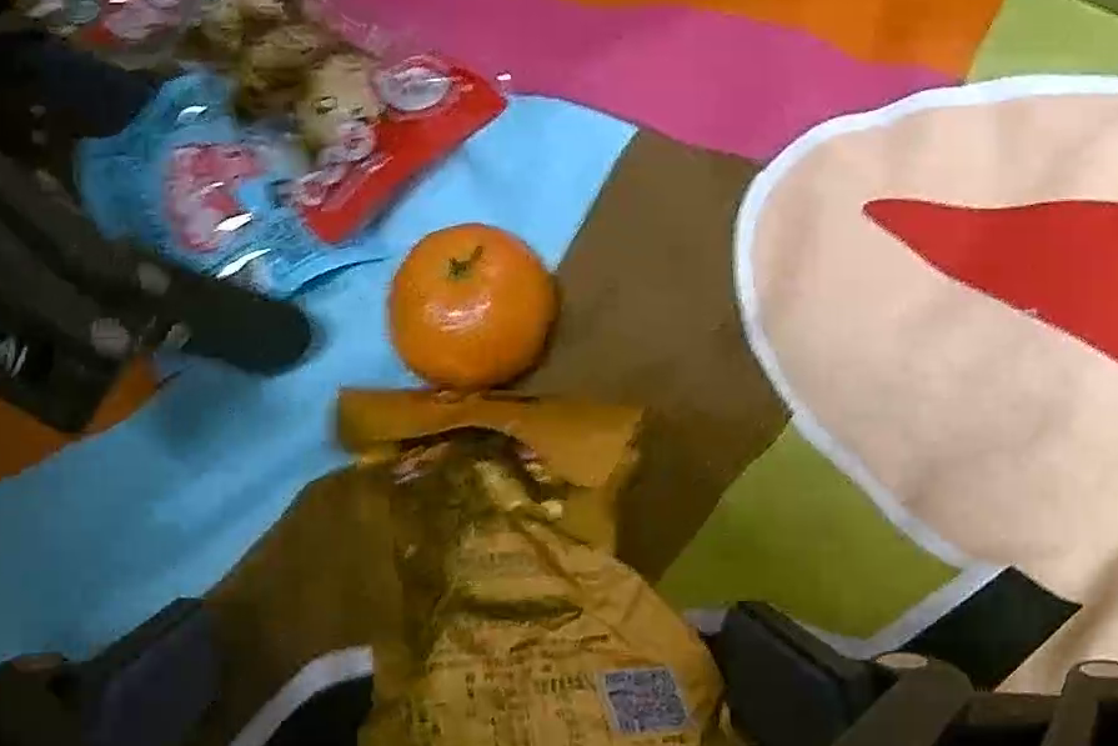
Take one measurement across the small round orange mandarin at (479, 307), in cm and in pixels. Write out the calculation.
True size ≈ 3.7 cm
Edge pixels: (387, 326), (557, 292)
Apparent size = sqrt((557 - 387)^2 + (326 - 292)^2) = 173 px
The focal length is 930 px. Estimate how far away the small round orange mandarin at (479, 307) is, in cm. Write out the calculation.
Distance = focal length * true size / apparent size = 930 * 3.7 / 173 = 19.9 cm
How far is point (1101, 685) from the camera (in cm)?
7.6
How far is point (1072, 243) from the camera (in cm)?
15.8
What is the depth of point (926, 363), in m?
0.169
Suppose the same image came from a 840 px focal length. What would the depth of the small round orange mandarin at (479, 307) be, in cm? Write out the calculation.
Distance = focal length * true size / apparent size = 840 * 3.7 / 173 = 18.0 cm
